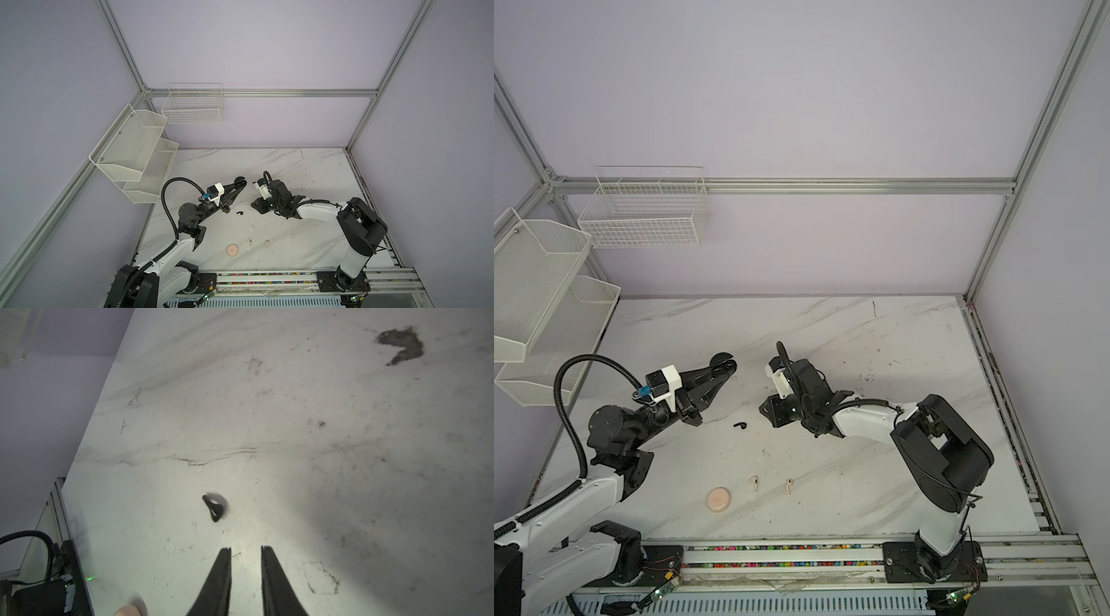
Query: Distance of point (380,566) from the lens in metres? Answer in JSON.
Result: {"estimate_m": 0.110}
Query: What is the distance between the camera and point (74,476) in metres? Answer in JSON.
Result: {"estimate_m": 0.408}
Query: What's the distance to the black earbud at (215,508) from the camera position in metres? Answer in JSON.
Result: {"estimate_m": 0.174}
